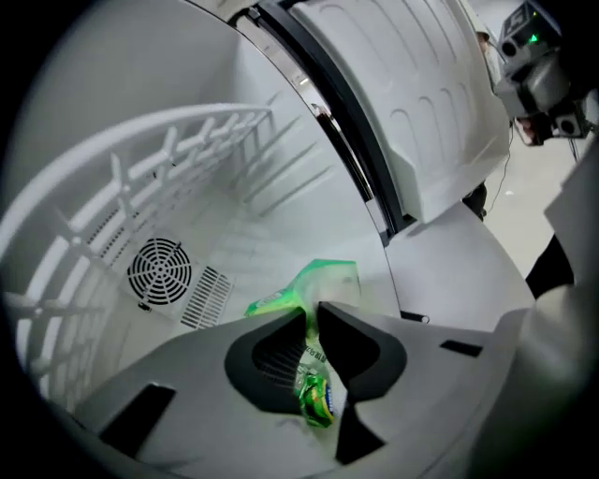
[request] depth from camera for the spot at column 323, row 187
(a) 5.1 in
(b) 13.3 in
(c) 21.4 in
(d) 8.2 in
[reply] d
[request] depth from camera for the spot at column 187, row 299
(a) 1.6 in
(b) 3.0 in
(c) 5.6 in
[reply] c
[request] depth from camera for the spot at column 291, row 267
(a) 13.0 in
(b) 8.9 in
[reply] a
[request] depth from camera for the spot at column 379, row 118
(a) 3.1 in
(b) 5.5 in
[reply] b
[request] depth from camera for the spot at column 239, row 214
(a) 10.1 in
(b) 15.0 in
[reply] a
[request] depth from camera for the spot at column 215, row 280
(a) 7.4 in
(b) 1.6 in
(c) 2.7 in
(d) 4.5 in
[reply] a
